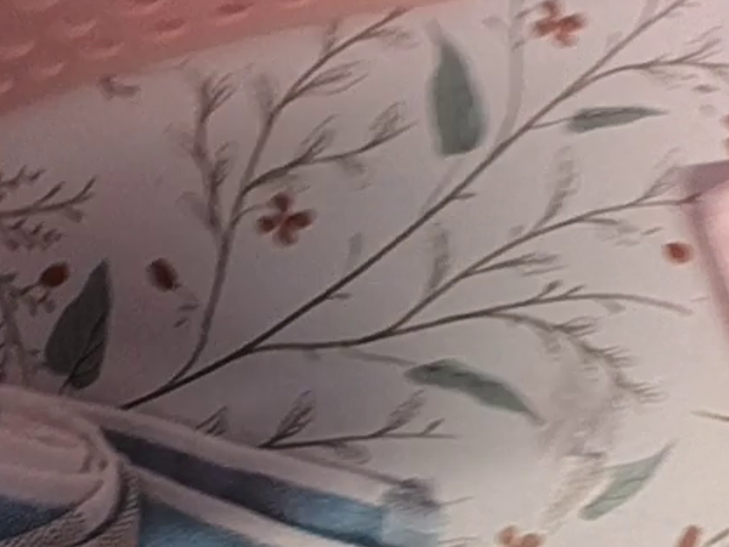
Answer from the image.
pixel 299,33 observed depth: 14.1 cm
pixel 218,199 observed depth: 14.1 cm
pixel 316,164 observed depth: 14.1 cm
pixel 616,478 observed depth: 14.1 cm
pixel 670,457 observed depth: 14.1 cm
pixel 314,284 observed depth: 14.1 cm
